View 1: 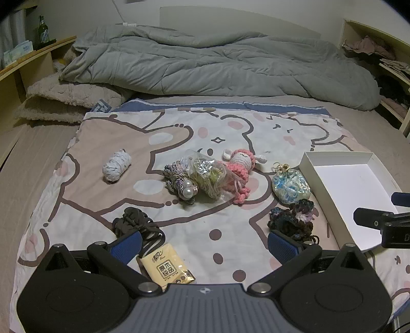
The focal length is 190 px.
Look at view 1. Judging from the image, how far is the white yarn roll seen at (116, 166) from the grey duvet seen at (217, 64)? 0.634 m
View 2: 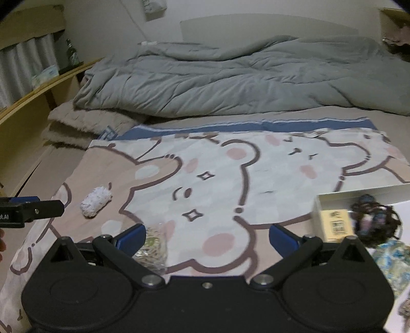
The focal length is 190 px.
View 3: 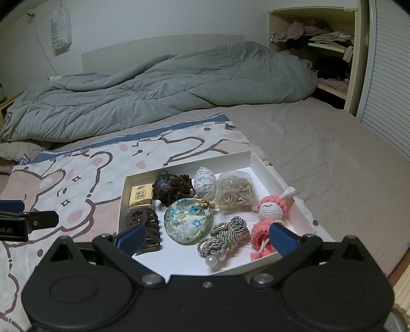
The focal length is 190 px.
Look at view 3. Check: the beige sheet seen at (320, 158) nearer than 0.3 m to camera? No
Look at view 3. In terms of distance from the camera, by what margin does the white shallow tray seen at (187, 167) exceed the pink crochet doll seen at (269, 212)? 0.137 m
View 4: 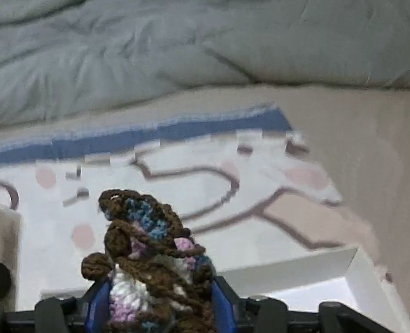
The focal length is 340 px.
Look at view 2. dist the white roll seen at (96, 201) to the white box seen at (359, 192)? 0.509 m
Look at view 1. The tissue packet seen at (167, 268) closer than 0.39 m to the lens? Yes
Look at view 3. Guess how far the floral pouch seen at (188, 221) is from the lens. 0.328 m
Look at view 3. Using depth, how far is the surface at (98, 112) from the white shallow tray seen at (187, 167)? 0.593 m
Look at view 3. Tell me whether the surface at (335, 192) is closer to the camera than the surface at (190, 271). No
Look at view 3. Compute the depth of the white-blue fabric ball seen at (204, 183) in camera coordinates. 0.393 m
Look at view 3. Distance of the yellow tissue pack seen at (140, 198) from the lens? 0.385 m
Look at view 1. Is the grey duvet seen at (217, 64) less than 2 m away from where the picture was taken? Yes
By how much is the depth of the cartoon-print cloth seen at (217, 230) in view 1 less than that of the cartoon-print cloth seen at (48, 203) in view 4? 0.091 m
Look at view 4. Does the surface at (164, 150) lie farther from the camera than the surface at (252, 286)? Yes
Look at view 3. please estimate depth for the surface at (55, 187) 0.456 m
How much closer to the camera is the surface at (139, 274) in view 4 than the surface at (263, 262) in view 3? 0.137 m
